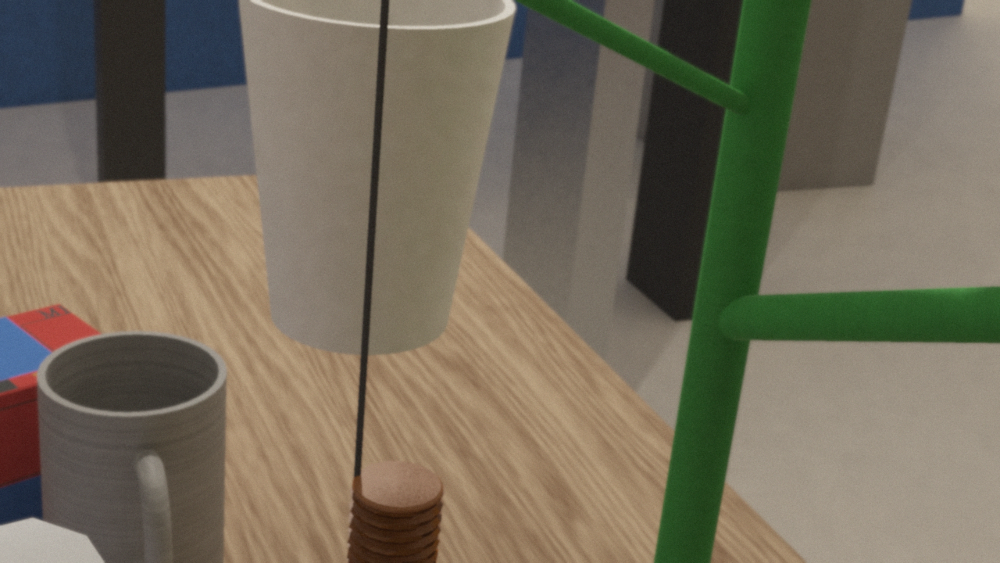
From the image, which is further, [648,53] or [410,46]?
[410,46]

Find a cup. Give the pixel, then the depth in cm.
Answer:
[332, 159], 42.3 cm

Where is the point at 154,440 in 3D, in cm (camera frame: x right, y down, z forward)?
(-12.9, 5.9, 52.5)

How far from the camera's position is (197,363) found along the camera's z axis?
57.7 cm

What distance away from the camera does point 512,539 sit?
649 millimetres

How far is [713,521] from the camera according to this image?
40.0 cm

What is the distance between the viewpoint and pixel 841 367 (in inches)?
92.76

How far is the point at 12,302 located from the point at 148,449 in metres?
0.344

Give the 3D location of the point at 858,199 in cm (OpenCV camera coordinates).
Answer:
(80.7, -18.6, 317.3)

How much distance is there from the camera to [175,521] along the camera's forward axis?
0.544 m

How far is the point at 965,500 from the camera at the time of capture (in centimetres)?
199.4

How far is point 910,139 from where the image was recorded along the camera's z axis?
365.2cm

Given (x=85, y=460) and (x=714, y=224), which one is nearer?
(x=714, y=224)

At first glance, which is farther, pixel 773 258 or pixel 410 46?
pixel 773 258

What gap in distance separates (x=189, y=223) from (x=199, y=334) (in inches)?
6.82

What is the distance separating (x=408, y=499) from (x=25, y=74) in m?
3.148

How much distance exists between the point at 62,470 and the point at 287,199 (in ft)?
0.553

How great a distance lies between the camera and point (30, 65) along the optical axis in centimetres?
320.8
